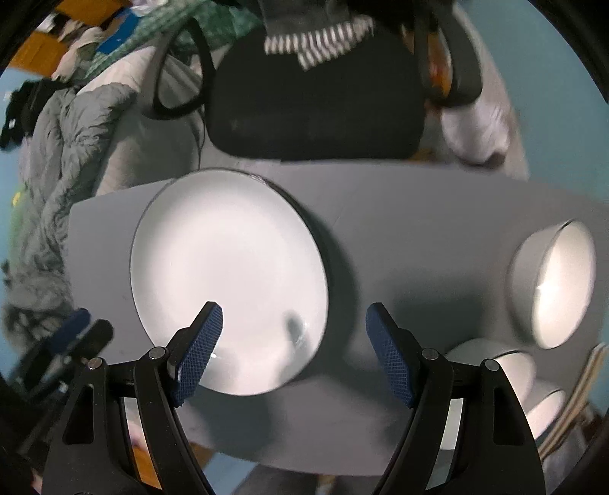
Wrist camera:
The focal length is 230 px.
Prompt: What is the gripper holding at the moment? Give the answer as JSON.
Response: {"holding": null}

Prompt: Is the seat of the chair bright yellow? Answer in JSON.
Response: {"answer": "no"}

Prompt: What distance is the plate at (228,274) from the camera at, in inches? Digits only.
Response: 7.5

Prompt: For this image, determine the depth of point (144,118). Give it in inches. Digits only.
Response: 24.2

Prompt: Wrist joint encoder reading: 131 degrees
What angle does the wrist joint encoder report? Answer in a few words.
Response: 131 degrees

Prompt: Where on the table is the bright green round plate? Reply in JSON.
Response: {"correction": "The round plate is white, not bright green", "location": "left side of the table"}

